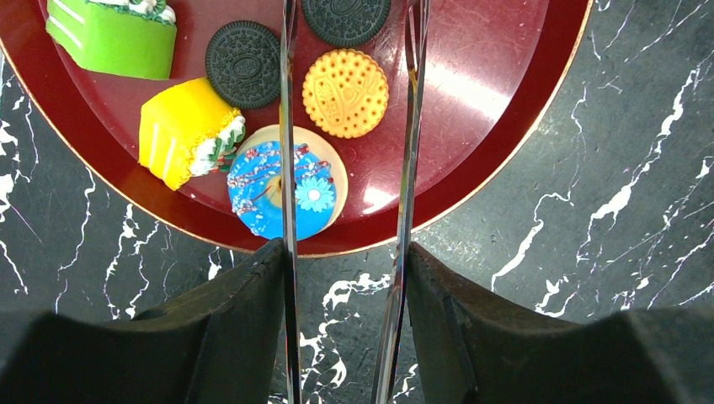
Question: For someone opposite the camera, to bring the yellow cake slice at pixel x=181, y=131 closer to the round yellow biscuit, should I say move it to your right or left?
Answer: left

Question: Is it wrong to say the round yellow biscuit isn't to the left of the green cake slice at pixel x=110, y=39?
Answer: no

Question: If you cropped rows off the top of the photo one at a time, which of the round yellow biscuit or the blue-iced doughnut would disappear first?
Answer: the round yellow biscuit

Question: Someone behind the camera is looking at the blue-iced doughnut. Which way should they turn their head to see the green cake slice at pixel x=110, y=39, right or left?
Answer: left

